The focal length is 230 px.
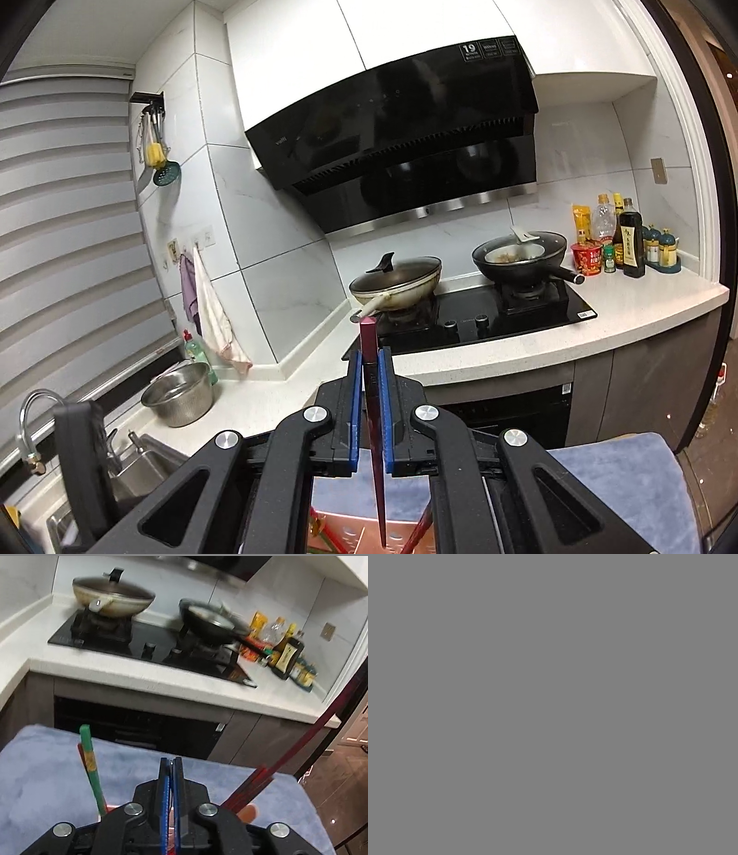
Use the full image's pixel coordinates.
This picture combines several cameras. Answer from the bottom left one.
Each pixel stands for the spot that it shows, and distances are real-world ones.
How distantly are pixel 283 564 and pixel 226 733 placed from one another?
0.99 meters

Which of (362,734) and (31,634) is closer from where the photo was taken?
(31,634)

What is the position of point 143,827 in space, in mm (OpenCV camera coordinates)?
(-14, 43, 72)

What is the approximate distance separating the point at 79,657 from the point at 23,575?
1.272 feet

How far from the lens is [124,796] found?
0.37 m

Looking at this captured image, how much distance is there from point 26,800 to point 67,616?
0.82 meters

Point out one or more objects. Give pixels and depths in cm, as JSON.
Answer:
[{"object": "cloth-covered desk", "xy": [29, 798], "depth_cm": 28.9}]

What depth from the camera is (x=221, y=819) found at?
0.07 metres

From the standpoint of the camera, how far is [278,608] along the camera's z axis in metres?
1.19

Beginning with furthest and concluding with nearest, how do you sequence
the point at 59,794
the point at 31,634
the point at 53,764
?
the point at 31,634, the point at 53,764, the point at 59,794

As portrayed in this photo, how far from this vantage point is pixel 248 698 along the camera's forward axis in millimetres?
768

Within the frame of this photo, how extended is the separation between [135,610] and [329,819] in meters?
2.05

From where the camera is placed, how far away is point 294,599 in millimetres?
1163

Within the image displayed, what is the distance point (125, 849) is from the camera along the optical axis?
6.1 cm

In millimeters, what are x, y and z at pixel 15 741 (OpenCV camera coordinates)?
(-342, 74, 371)

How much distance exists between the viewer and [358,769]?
235.2cm

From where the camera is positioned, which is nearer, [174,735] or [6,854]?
[6,854]

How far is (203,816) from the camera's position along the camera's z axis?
74 millimetres
